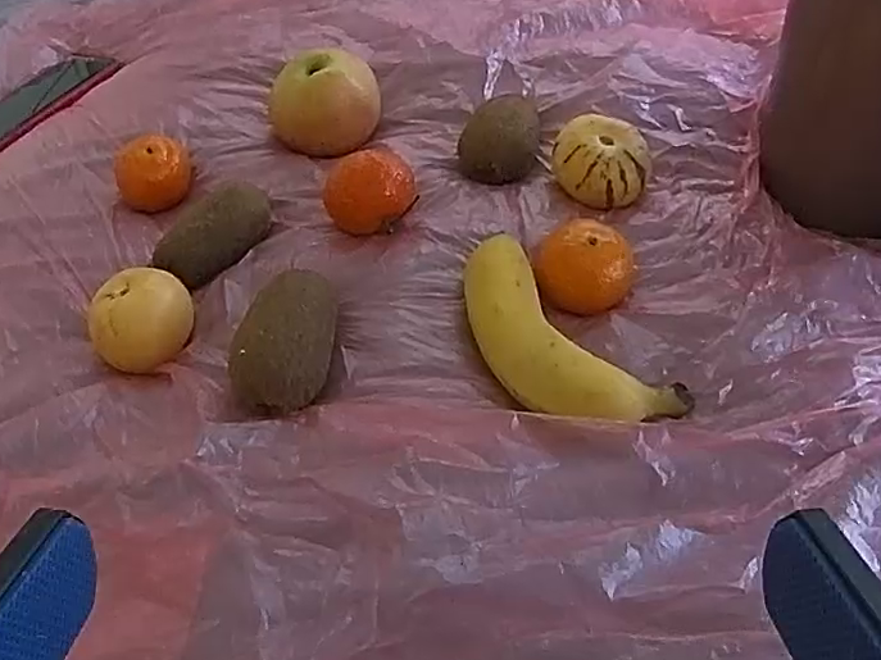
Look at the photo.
Q1. In this gripper camera view, is the apple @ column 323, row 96 too wide to fit between fingers that open to 5 cm? Answer yes or no.
A1. yes

Q2. is the kiwi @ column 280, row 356 down or up from the apple in the photo? one word answer
A2. down

Q3. Camera stays still; the kiwi moves. Right or left to be horizontally centred?
A3. right

